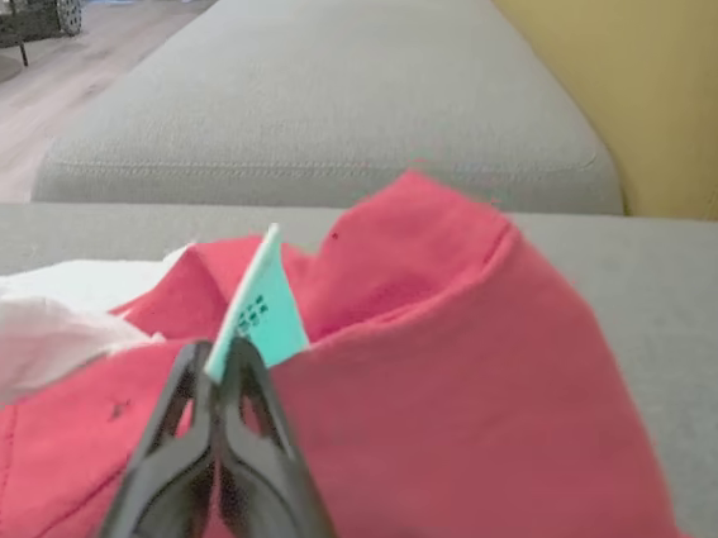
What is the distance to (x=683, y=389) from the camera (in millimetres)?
253

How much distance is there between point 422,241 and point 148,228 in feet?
0.86

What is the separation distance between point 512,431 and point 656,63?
1.786ft

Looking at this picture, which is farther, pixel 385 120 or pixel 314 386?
pixel 385 120

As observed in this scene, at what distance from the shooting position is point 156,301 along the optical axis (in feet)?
0.63

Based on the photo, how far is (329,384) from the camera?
0.12m

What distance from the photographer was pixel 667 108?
0.57 m

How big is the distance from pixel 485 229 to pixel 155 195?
0.48m

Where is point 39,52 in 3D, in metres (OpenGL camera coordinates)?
(-1.316, 0.919, -2.438)

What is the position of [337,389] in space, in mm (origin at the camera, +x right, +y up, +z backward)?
(-4, -23, -122)

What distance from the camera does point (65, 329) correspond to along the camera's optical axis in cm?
14.8

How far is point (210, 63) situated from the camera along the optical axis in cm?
73.3

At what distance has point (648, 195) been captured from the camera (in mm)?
598

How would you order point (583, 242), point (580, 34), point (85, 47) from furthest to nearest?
point (85, 47) → point (580, 34) → point (583, 242)

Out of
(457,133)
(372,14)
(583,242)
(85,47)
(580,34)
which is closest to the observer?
(583,242)

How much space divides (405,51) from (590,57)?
19.2 centimetres

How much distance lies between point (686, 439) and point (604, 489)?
10.5 centimetres

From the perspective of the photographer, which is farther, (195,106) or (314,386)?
(195,106)

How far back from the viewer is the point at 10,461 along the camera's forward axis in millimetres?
120

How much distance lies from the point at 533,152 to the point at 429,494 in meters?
0.49

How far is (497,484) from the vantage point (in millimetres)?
134

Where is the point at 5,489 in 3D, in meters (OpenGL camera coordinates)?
(-0.071, -0.045, -0.114)
